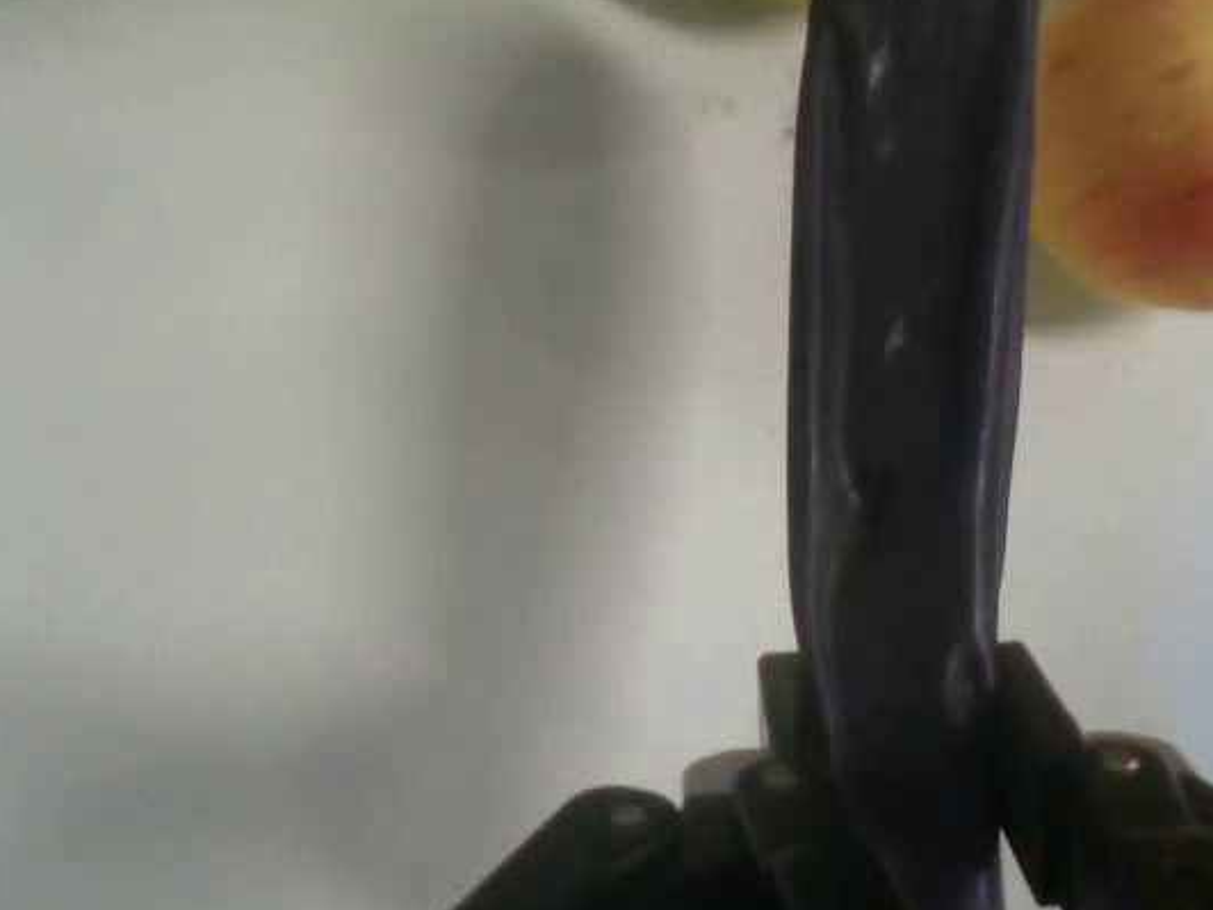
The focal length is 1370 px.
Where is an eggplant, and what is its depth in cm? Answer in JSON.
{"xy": [910, 452], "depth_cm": 16.6}
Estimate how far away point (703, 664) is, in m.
0.303
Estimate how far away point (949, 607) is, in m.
0.167
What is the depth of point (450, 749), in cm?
28.6
